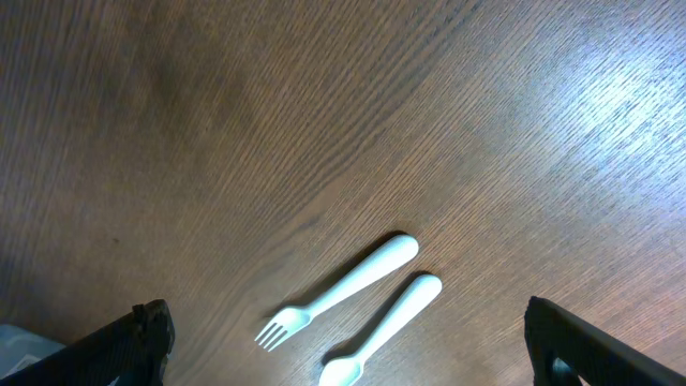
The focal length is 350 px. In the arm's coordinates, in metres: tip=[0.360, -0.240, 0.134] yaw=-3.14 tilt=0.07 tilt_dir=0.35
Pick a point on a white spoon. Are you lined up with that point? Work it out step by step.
White spoon: pixel (391, 328)
Spot straight below the gripper: (355, 150)
Error right in the picture: about 0.034 m
Error up in the picture: about -0.148 m
Picture right, in the arm's axes = (cos(yaw), sin(yaw)) = (cos(-3.14), sin(-3.14)) = (-1.000, -0.002)
Picture up, in the arm's axes = (-sin(yaw), cos(yaw)) = (0.002, -1.000)
Move = error right * picture right + error up * picture up = 0.034 * (-1.000, -0.002) + (-0.148) * (0.002, -1.000) = (-0.034, 0.148) m
Target = tip + move = (0.360, -0.240) + (-0.034, 0.148) = (0.326, -0.092) m
Distance to move = sqrt((-0.034)^2 + 0.148^2) = 0.152 m
Lined up (within 0.02 m)? 0.152 >= 0.02, so no
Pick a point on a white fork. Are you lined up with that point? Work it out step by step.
White fork: pixel (343, 290)
Spot straight below the gripper: (355, 150)
Error right in the picture: about -0.005 m
Error up in the picture: about -0.109 m
Picture right, in the arm's axes = (cos(yaw), sin(yaw)) = (cos(-3.14), sin(-3.14)) = (-1.000, -0.002)
Picture up, in the arm's axes = (-sin(yaw), cos(yaw)) = (0.002, -1.000)
Move = error right * picture right + error up * picture up = -0.005 * (-1.000, -0.002) + (-0.109) * (0.002, -1.000) = (0.005, 0.109) m
Target = tip + move = (0.360, -0.240) + (0.005, 0.109) = (0.365, -0.131) m
Distance to move = sqrt(0.005^2 + 0.109^2) = 0.109 m
Lined up (within 0.02 m)? 0.109 >= 0.02, so no
